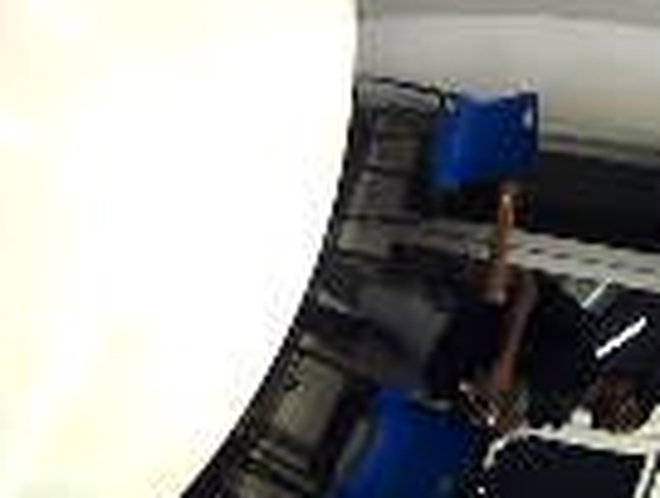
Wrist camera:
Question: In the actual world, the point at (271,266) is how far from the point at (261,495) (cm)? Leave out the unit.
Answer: 232.4

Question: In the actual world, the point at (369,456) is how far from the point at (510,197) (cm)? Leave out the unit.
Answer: 136.9

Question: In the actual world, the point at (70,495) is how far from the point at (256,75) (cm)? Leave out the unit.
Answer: 39.4

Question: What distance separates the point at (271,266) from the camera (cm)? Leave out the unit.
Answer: 40.0

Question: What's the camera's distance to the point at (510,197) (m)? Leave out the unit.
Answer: 1.842

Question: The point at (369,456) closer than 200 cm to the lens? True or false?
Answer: True

